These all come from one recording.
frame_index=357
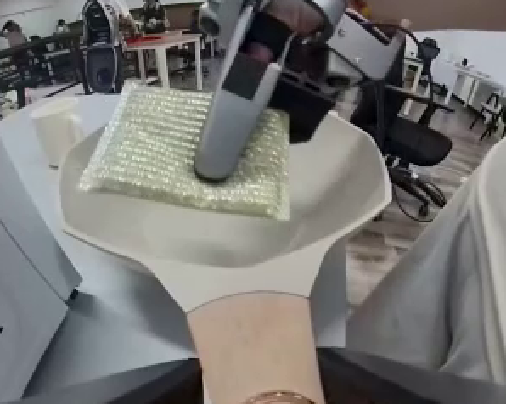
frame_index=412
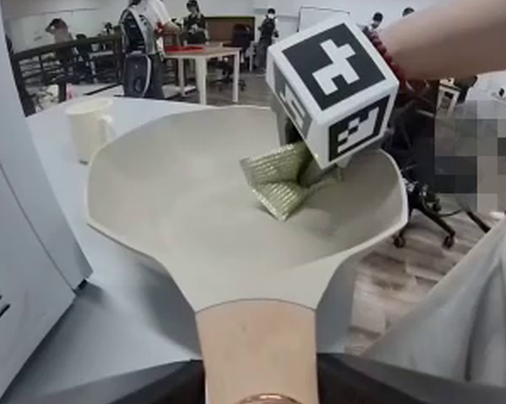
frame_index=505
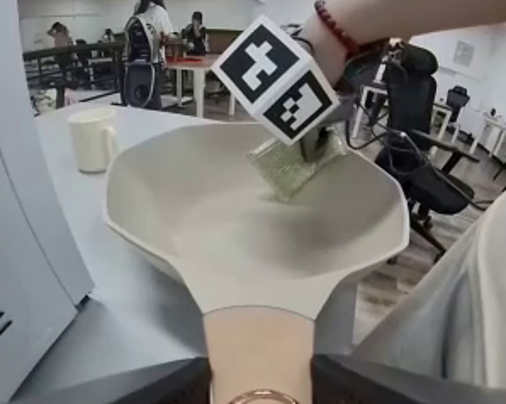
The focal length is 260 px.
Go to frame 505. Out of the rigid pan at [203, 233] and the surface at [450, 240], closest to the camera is the rigid pan at [203, 233].
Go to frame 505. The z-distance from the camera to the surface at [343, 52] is 22.2 cm.
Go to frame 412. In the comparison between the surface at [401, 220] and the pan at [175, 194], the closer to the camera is the surface at [401, 220].
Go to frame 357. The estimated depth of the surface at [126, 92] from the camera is 16.7 cm.
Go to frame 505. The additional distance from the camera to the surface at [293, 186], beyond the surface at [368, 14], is 14.9 cm.
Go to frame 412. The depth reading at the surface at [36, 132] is 54.9 cm.
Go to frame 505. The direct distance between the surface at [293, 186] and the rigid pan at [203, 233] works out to 13.5 cm.
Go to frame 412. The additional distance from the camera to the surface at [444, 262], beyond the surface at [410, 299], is 24.0 cm.
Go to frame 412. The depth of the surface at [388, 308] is 123.0 cm.
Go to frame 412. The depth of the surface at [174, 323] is 18.6 cm.
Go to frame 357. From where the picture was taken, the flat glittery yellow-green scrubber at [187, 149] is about 16.3 cm away.
